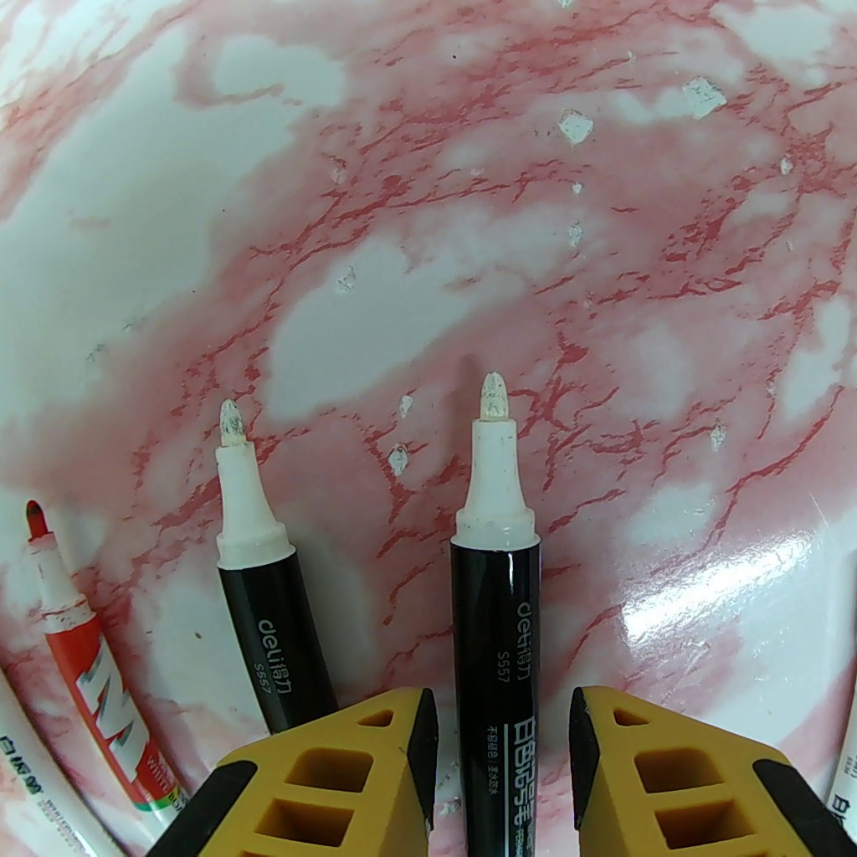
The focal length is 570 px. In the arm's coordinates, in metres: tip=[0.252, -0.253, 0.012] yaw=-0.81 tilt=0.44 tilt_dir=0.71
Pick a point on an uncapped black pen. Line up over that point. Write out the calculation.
Uncapped black pen: pixel (495, 587)
Where the gripper would land: (471, 691)
Gap right in the picture: about 0.004 m
Gap up in the picture: about 0.021 m
Picture right, in the arm's axes = (cos(yaw), sin(yaw)) = (cos(-0.81), sin(-0.81)) = (0.689, -0.724)
Picture up, in the arm's axes = (-sin(yaw), cos(yaw)) = (0.724, 0.689)
Move = gap right * picture right + gap up * picture up = 0.004 * (0.689, -0.724) + 0.021 * (0.724, 0.689) = (0.018, 0.012) m
Goal = tip + move = (0.252, -0.253) + (0.018, 0.012) = (0.270, -0.241) m
Length of the move = sqrt(0.018^2 + 0.012^2) = 0.022 m
Lined up to begin with (within 0.02 m)? 0.022 >= 0.02, so no
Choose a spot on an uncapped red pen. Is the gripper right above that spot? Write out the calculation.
Uncapped red pen: pixel (81, 651)
Where the gripper would land: (471, 691)
Gap right in the picture: about -0.081 m
Gap up in the picture: about 0.000 m
Picture right, in the arm's axes = (cos(yaw), sin(yaw)) = (cos(-0.81), sin(-0.81)) = (0.689, -0.724)
Picture up, in the arm's axes = (-sin(yaw), cos(yaw)) = (0.724, 0.689)
Move = gap right * picture right + gap up * picture up = -0.081 * (0.689, -0.724) + 0.000 * (0.724, 0.689) = (-0.056, 0.059) m
Goal = tip + move = (0.252, -0.253) + (-0.056, 0.059) = (0.196, -0.194) m
Length of the move = sqrt((-0.056)^2 + 0.059^2) = 0.081 m
Lined up (within 0.02 m)? 0.081 >= 0.02, so no
